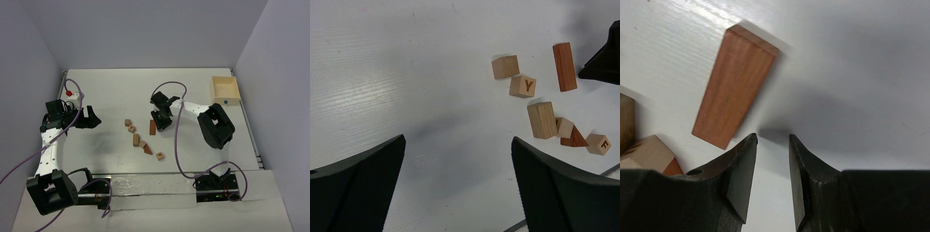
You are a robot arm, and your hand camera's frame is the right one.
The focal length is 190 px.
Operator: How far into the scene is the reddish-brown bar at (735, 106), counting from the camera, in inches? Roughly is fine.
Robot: It's 5 in away.
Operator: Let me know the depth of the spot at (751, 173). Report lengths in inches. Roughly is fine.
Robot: It's about 5 in away.
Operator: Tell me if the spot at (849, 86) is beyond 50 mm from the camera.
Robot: yes
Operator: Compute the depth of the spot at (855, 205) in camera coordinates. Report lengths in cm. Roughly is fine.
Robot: Roughly 3 cm from the viewpoint.
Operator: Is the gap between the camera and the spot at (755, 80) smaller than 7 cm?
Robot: no
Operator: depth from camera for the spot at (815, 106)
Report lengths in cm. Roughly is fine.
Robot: 13 cm from the camera.
